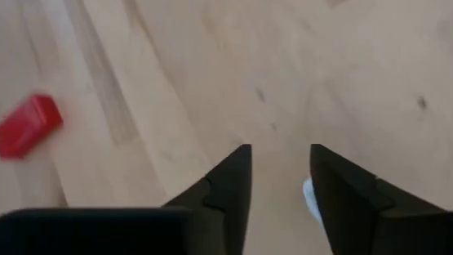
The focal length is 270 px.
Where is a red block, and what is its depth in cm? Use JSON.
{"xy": [25, 127], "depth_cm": 23.7}
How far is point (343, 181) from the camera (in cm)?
7.4
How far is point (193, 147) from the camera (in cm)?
21.1
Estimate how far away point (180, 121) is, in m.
0.217
